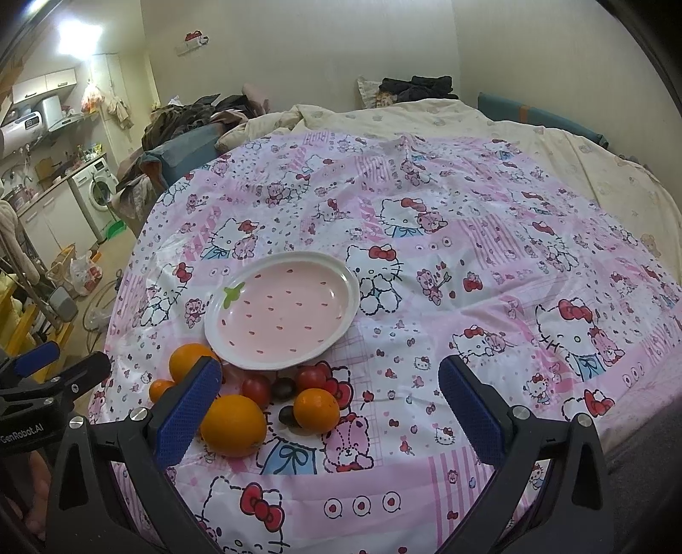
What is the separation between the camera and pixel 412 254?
36.7 centimetres

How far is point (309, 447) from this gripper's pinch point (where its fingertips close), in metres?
0.130

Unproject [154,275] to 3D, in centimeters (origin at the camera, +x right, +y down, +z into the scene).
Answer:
(-31.4, -1.6, 39.4)

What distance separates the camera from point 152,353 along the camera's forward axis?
0.282 m

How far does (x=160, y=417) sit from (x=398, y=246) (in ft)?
1.229

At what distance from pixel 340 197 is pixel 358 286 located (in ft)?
0.852

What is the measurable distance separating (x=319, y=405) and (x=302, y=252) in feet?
0.777

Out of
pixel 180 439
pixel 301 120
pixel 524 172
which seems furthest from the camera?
pixel 301 120

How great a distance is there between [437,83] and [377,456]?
5.760 feet

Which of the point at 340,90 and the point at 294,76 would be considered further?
the point at 340,90

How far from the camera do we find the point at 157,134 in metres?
0.739

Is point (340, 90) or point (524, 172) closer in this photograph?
point (524, 172)

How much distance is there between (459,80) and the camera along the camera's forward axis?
1.235m

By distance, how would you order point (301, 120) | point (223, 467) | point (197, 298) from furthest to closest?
1. point (301, 120)
2. point (197, 298)
3. point (223, 467)

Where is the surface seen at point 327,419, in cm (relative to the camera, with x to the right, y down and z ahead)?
(-0.2, 11.4, 20.1)

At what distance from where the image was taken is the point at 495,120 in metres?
0.999

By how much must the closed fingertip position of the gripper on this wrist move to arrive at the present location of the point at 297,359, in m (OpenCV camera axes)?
(-0.034, 0.038, 0.122)

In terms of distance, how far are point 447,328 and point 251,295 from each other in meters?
0.265

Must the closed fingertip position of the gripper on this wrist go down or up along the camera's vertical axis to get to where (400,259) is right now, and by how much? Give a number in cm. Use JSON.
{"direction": "up", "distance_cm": 7.1}

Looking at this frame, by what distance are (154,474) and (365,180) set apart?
0.590m

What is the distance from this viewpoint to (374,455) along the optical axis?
18.1 cm

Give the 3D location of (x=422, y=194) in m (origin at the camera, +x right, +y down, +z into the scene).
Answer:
(0.188, -0.182, 0.492)

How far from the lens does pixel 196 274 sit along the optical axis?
39.2cm

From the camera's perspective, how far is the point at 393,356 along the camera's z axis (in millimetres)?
262

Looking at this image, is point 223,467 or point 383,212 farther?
point 383,212

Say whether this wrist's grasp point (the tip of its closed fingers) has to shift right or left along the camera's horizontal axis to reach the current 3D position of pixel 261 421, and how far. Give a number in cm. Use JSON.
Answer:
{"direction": "left", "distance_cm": 6.3}

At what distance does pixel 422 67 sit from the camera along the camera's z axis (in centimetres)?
120.7
